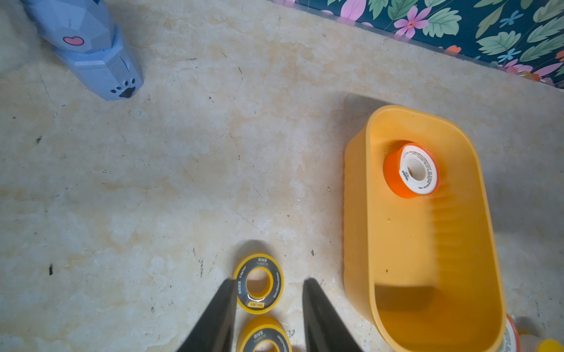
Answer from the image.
Q: If the gripper has to get away from the small blue plastic figurine located at (77, 26), which way should it move vertically in the image, down or up?
A: down
Q: For the small blue plastic figurine located at (77, 26) to end up at the black-and-yellow sealing tape spool located at (263, 330), does it shift right or left?
A: right
Q: Compared to the black-and-yellow sealing tape spool located at (263, 330), is the yellow box located at (424, 285) more to the left or to the right in this photo?
A: right
Q: hey, quick one: if someone slid the small blue plastic figurine located at (77, 26) over to the yellow box located at (424, 285), would it be getting closer to the camera or farther from it?
A: farther
Q: In screen terms, is the black-and-yellow sealing tape spool located at (263, 330) up or down from the small blue plastic figurine located at (77, 26)?
A: down
Q: Looking at the picture, is the small blue plastic figurine located at (77, 26) down or up from the yellow box located at (424, 285)? Just say which.
A: up
